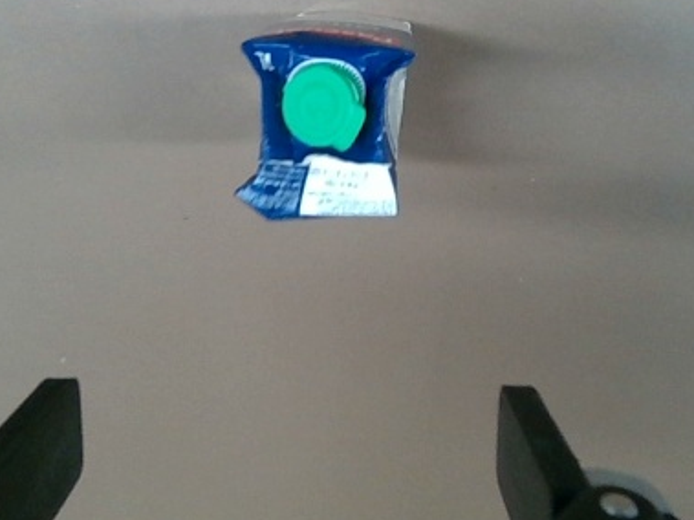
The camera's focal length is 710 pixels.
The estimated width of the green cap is 3.2 centimetres.
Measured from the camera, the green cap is 26.9 centimetres away.
